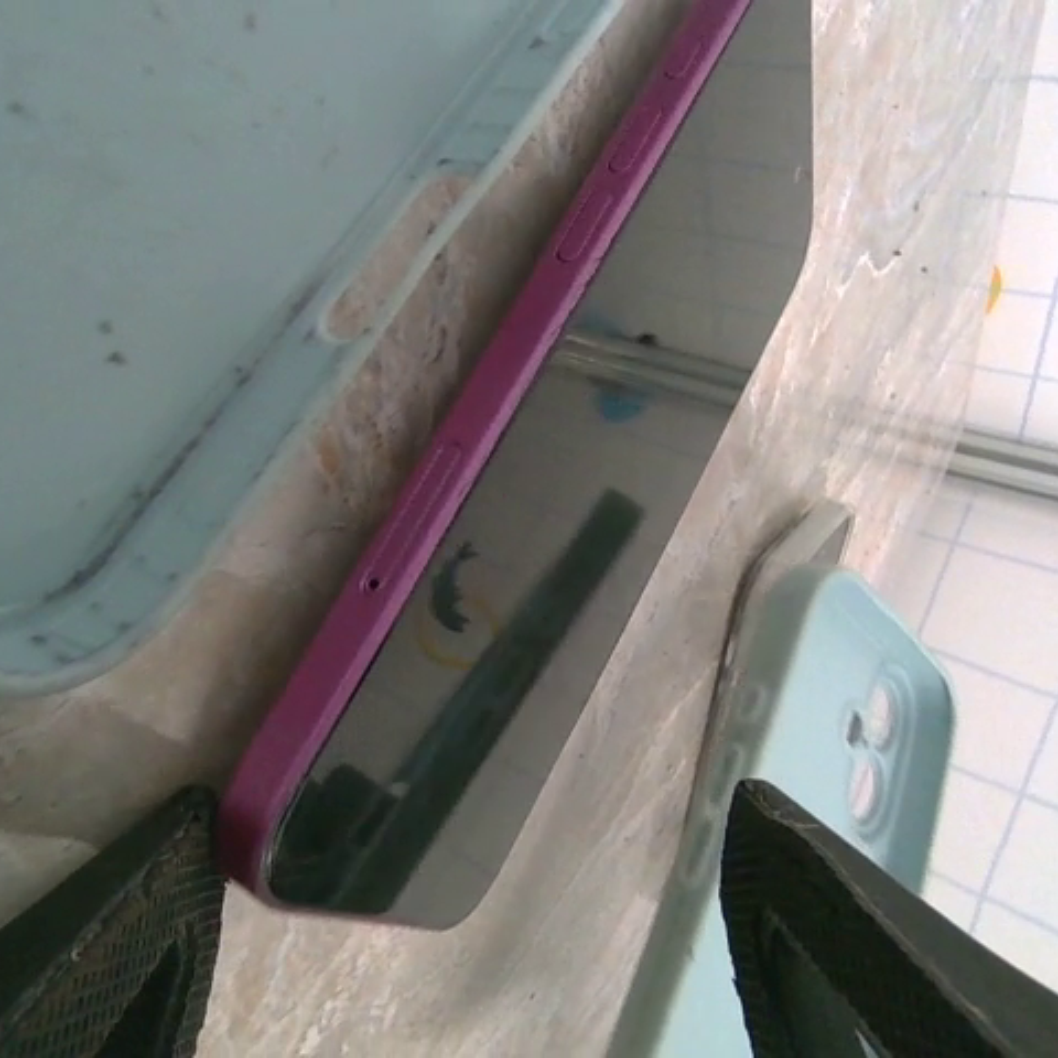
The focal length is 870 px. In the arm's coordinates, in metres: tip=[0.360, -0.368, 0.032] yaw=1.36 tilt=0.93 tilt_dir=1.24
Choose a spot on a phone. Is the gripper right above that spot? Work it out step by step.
Phone: pixel (530, 554)
Going straight down, the gripper lands at: (355, 759)
Gap right in the picture ≈ 0.040 m
Gap up in the picture ≈ 0.008 m
Picture right, in the arm's axes = (cos(yaw), sin(yaw)) = (cos(1.36), sin(1.36)) = (0.209, 0.978)
Picture up, in the arm's axes = (-sin(yaw), cos(yaw)) = (-0.978, 0.209)
Move = gap right × picture right + gap up × picture up = 0.040 × (0.209, 0.978) + 0.008 × (-0.978, 0.209) = (0.001, 0.041) m
Goal = tip + move = (0.360, -0.368) + (0.001, 0.041) = (0.361, -0.327) m
Length of the move = √(0.001² + 0.041²) = 0.041 m
Lined up (within 0.02 m)? 0.041 ≥ 0.02, so no
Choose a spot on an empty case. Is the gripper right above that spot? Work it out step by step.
Empty case: pixel (47, 287)
Going straight down, the gripper lands at: (355, 759)
Gap right in the picture ≈ -0.018 m
Gap up in the picture ≈ 0.061 m
Picture right, in the arm's axes = (cos(yaw), sin(yaw)) = (cos(1.36), sin(1.36)) = (0.209, 0.978)
Picture up, in the arm's axes = (-sin(yaw), cos(yaw)) = (-0.978, 0.209)
Move = gap right × picture right + gap up × picture up = -0.018 × (0.209, 0.978) + 0.061 × (-0.978, 0.209) = (-0.063, -0.005) m
Goal = tip + move = (0.360, -0.368) + (-0.063, -0.005) = (0.297, -0.373) m
Length of the move = √((-0.063)² + (-0.005)²) = 0.063 m
Lined up (within 0.02 m)? 0.063 ≥ 0.02, so no
